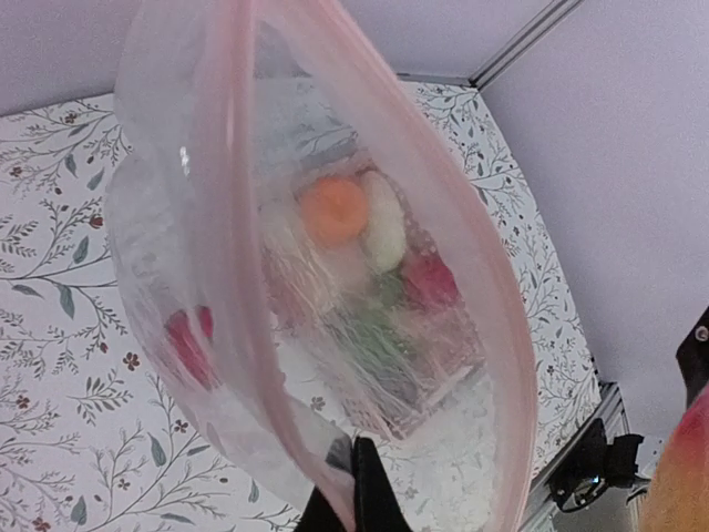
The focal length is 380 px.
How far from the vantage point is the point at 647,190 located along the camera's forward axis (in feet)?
1.723

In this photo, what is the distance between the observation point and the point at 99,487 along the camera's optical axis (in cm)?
26.0

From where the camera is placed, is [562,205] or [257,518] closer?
[257,518]

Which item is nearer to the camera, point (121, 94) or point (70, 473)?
point (70, 473)

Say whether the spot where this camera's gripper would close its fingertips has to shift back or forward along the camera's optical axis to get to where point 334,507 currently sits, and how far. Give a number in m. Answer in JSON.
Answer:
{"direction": "back", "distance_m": 0.031}

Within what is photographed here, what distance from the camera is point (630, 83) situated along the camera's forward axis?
19.24 inches

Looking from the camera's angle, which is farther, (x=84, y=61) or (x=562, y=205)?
(x=562, y=205)

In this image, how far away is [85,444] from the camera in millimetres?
269

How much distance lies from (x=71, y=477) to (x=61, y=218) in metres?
0.262

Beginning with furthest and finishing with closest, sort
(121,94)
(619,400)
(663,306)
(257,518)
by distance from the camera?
(619,400) → (663,306) → (121,94) → (257,518)

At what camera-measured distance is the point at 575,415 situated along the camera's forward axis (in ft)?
1.856

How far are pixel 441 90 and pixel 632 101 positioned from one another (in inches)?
14.28

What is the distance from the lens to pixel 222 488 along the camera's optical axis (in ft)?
1.030

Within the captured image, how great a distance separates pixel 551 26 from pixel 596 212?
1.241ft

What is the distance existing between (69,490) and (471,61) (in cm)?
91.8

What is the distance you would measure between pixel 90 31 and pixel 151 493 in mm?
482

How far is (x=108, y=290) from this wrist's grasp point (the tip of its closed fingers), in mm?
335

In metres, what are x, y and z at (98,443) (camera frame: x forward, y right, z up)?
(0.275, -0.240, -0.174)

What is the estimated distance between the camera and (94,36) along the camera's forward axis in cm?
29.9

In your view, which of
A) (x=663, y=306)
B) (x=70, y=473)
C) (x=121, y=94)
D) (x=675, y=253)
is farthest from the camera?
(x=663, y=306)

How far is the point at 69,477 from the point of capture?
25.0 cm

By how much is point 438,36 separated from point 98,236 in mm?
590

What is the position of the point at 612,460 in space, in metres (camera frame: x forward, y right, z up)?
(0.456, 0.426, -0.325)

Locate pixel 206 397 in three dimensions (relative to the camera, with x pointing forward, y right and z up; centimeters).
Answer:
(33.7, -14.2, -13.4)

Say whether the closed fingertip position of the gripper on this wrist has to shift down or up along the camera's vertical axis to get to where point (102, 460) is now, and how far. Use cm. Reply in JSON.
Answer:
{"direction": "down", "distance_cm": 13.8}

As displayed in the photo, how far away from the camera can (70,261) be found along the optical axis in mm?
312

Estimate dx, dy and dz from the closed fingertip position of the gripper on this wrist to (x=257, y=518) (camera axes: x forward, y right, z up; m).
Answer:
(0.224, -0.096, -0.211)
